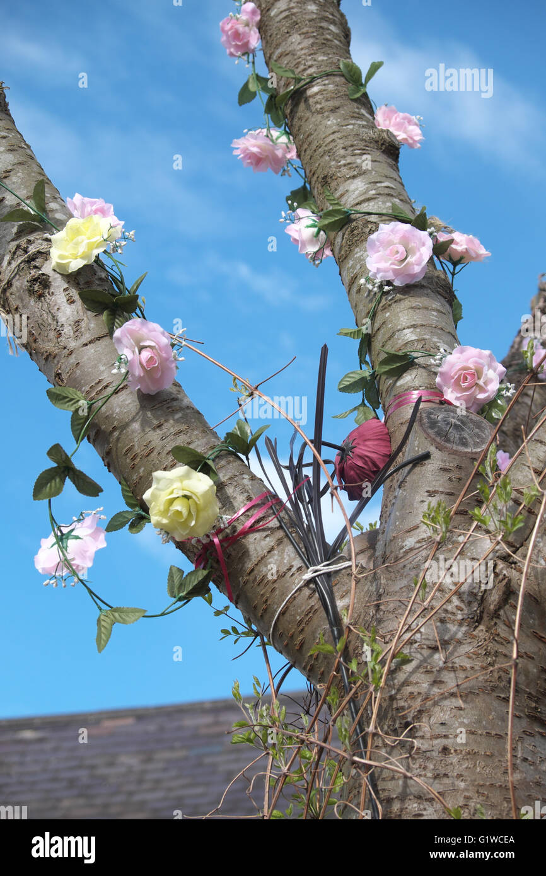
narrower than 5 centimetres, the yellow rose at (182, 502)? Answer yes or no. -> no
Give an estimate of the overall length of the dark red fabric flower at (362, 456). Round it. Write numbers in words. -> nine centimetres
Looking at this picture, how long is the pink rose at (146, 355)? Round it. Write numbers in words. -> eight centimetres
